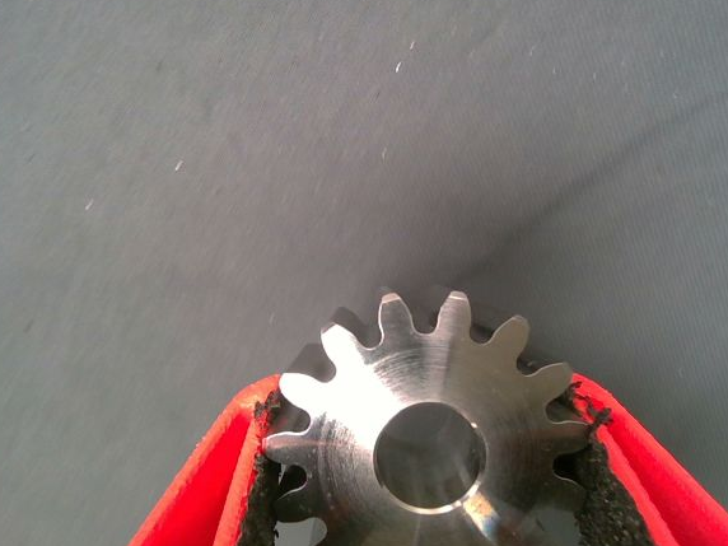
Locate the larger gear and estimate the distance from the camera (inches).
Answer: (428, 449), 3.0 inches
